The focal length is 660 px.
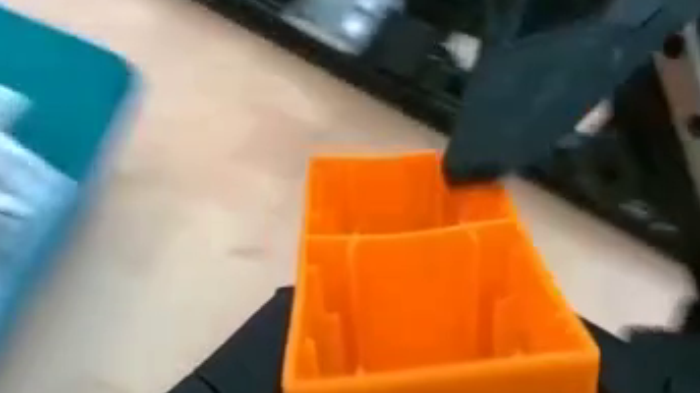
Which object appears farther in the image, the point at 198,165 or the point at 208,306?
the point at 198,165

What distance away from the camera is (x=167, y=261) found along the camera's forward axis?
30.2 cm

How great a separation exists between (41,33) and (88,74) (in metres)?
0.024

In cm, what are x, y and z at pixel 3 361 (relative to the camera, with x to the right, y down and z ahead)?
(-12.8, 6.1, 24.0)

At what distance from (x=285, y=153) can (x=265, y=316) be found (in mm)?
300

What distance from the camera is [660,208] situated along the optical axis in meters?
0.175

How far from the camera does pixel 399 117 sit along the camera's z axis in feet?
1.553

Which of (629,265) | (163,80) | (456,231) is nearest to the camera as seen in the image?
(456,231)

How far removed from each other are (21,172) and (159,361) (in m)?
0.092

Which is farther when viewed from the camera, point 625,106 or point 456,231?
point 625,106

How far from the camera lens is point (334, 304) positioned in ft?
0.323

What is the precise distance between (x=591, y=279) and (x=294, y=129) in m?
0.218

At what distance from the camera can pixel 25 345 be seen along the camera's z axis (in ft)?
0.812

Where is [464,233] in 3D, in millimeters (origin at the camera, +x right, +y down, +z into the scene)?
(17, 5, 96)

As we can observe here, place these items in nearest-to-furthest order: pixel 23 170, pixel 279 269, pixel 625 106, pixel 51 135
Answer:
pixel 625 106 → pixel 23 170 → pixel 51 135 → pixel 279 269

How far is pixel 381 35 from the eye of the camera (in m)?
0.462

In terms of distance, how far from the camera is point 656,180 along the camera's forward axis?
0.560ft

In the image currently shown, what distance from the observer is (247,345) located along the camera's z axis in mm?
83

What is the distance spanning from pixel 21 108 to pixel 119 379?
0.403 feet

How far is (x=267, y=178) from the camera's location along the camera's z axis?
369mm

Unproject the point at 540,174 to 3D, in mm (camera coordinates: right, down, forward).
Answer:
(138, -16, 482)

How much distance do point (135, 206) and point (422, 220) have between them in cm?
22.7

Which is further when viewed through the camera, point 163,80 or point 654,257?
point 654,257
